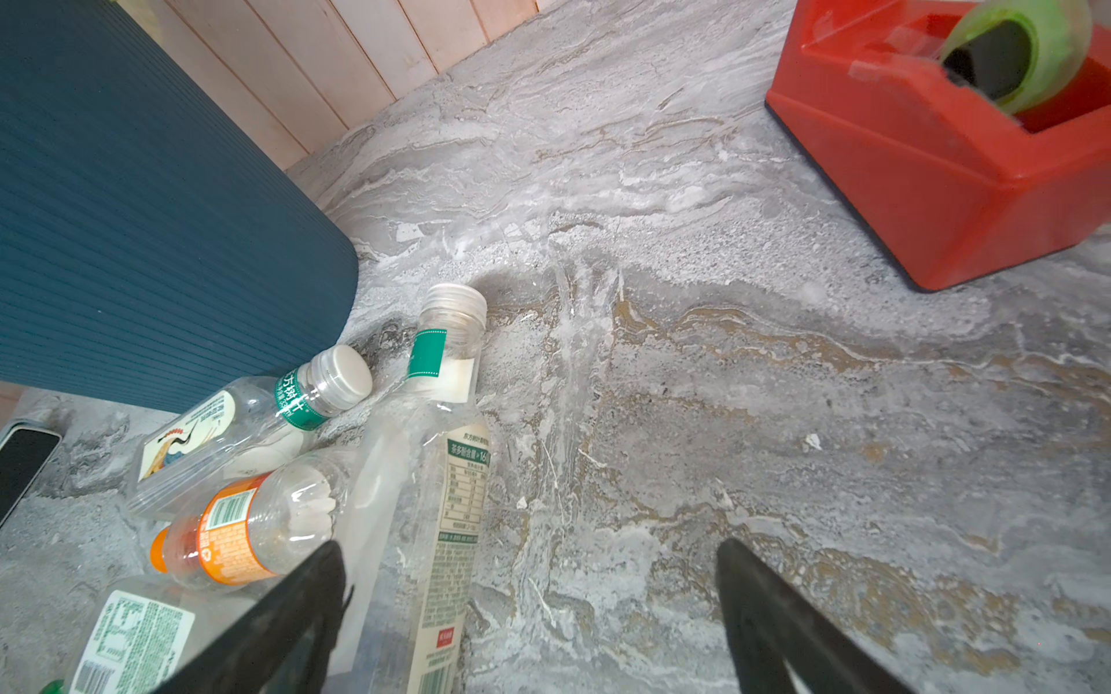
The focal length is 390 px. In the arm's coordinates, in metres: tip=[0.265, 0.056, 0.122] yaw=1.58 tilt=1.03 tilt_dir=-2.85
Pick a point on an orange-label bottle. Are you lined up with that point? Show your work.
Orange-label bottle: at (229, 560)
Going straight down, the gripper lands at: (621, 563)
Gap right in the image ≈ -0.198 m
Gap up in the image ≈ 0.003 m
Image right, in the arm's axes = (cos(yaw), sin(yaw)) = (cos(1.58), sin(1.58)) = (-0.009, 1.000)
Image up, in the arm's axes = (-sin(yaw), cos(yaw)) = (-1.000, -0.009)
Move = gap right × image right + gap up × image up = -0.198 × (-0.009, 1.000) + 0.003 × (-1.000, -0.009) = (-0.001, -0.198) m
New position = tip + move = (0.265, 0.056) + (-0.001, -0.198) = (0.264, -0.142) m
Distance to move = √((-0.001)² + (-0.198)²) = 0.198 m
Lined up (within 0.02 m)? 0.198 ≥ 0.02, so no
